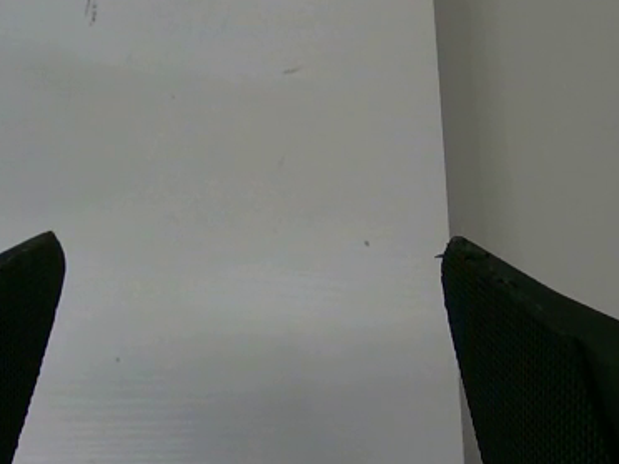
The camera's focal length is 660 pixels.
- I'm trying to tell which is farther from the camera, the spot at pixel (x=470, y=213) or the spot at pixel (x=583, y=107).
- The spot at pixel (x=470, y=213).
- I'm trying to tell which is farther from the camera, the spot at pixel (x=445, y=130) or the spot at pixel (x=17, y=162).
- The spot at pixel (x=445, y=130).
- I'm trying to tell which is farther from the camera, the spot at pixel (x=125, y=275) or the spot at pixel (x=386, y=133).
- The spot at pixel (x=386, y=133).
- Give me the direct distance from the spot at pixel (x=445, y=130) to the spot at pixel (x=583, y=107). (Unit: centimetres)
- 10.0 cm.
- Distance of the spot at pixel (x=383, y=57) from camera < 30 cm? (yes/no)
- No.
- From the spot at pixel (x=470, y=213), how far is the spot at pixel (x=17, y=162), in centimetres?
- 27.6 cm.
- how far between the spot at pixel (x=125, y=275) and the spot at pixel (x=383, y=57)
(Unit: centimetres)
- 21.7 cm.
